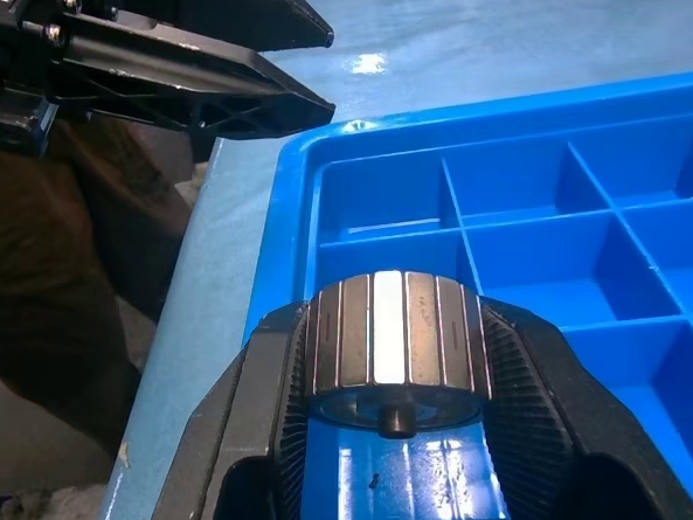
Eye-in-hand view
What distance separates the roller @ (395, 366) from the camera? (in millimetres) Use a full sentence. The z-distance from the camera to the roller @ (395, 366) is 76 mm.
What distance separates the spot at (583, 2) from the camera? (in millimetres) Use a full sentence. The z-distance from the camera to the spot at (583, 2) is 435 mm.
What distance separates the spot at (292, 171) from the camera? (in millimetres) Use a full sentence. The z-distance from the camera to the spot at (292, 171) is 191 mm.
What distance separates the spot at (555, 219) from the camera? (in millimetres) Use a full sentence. The z-distance from the camera to the spot at (555, 219) is 169 mm.
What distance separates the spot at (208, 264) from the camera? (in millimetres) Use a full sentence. The z-distance from the camera to the spot at (208, 264) is 233 mm.
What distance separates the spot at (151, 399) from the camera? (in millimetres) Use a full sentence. The z-distance from the camera to the spot at (151, 399) is 183 mm.
